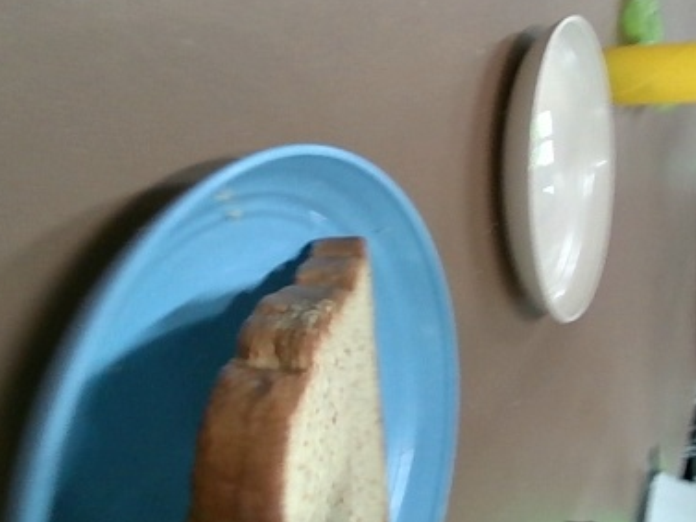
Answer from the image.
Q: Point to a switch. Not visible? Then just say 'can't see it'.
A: can't see it
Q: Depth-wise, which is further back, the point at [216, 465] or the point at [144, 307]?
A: the point at [144, 307]
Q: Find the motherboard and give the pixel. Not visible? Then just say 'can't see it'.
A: can't see it
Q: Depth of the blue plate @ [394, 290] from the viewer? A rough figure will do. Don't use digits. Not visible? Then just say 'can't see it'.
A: twenty-eight centimetres
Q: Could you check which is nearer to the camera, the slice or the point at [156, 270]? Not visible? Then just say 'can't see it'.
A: the slice
